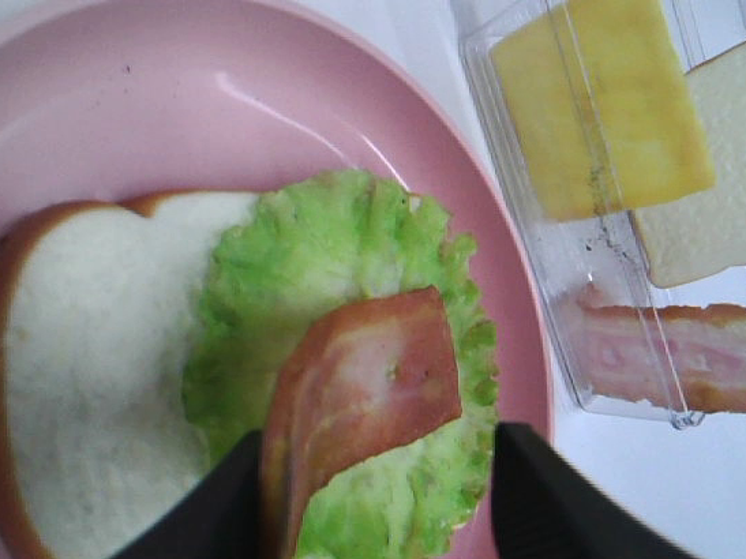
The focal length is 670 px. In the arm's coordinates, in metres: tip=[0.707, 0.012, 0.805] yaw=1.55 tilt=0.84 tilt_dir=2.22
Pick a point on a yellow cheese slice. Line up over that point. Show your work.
Yellow cheese slice: at (595, 89)
Going straight down, the gripper lands at: (226, 448)
Offset right in the picture ~ 0.134 m
Offset up in the picture ~ 0.125 m
Picture right, in the arm's axes = (cos(yaw), sin(yaw)) = (cos(1.55), sin(1.55)) = (0.021, 1.000)
Picture up, in the arm's axes = (-sin(yaw), cos(yaw)) = (-1.000, 0.021)
Move = offset right * picture right + offset up * picture up = 0.134 * (0.021, 1.000) + 0.125 * (-1.000, 0.021) = (-0.122, 0.137) m
Goal = tip + move = (0.707, 0.012) + (-0.122, 0.137) = (0.585, 0.149) m
Length of the move = sqrt((-0.122)**2 + 0.137**2) = 0.183 m
Lined up before the move (within 0.02 m)? 0.183 >= 0.02, so no
